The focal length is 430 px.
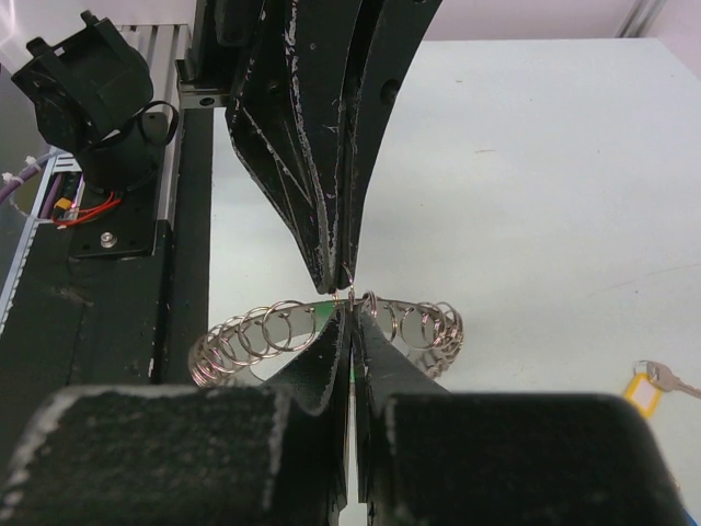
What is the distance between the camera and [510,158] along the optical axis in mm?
499

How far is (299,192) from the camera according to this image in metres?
0.169

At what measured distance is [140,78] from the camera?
353 mm

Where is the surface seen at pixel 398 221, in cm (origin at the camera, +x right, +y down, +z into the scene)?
(4.3, -4.4, 43.6)

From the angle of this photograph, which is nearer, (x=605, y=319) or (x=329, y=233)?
(x=329, y=233)

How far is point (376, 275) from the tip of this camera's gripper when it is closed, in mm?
249

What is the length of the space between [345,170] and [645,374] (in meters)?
0.342

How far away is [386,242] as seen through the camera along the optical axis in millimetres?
419

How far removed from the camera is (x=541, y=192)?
18.60 inches

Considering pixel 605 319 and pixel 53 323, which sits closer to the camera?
pixel 53 323

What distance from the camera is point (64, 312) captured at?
35.3 cm

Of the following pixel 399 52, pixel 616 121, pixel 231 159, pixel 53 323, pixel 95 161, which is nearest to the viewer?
pixel 399 52

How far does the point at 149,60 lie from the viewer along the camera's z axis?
1.833 feet

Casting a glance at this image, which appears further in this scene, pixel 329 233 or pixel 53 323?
pixel 53 323

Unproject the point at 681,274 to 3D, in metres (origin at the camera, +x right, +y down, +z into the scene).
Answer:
(0.325, 0.009, 0.422)

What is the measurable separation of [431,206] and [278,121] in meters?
0.303

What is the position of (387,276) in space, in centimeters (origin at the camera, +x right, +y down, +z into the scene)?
(2.9, 1.0, 39.8)

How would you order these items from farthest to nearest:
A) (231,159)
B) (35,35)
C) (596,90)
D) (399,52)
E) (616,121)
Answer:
1. (596,90)
2. (616,121)
3. (231,159)
4. (35,35)
5. (399,52)

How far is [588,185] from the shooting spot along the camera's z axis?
48.3 cm

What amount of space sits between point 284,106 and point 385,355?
10.9cm

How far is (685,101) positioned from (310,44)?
680mm

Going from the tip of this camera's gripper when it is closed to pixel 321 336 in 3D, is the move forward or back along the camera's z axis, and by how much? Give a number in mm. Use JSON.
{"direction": "back", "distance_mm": 38}

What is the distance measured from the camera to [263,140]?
16.9 cm

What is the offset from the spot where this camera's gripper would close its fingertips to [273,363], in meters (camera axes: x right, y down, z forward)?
(-0.064, 0.061, 0.192)

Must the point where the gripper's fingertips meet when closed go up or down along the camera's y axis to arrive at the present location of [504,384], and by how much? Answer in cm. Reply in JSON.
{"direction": "down", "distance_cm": 8.0}

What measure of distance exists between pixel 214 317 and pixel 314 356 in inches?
11.39

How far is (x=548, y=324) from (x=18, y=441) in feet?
1.389
